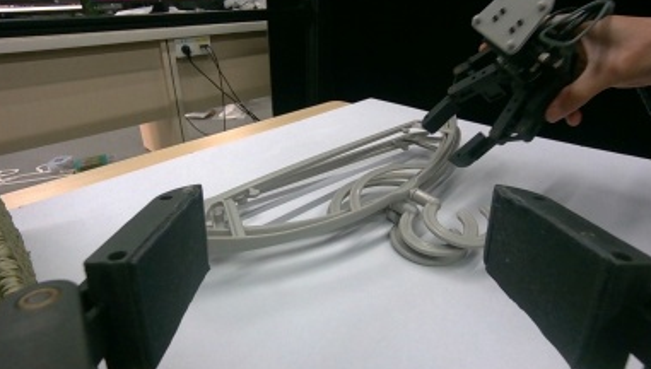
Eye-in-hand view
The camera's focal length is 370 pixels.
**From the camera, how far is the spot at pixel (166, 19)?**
around 140.3 cm

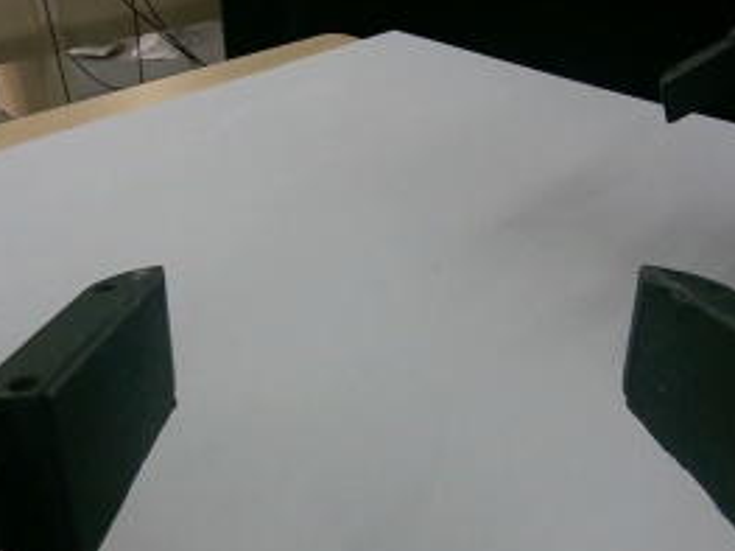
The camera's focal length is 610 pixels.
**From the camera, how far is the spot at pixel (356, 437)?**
around 24.5 cm

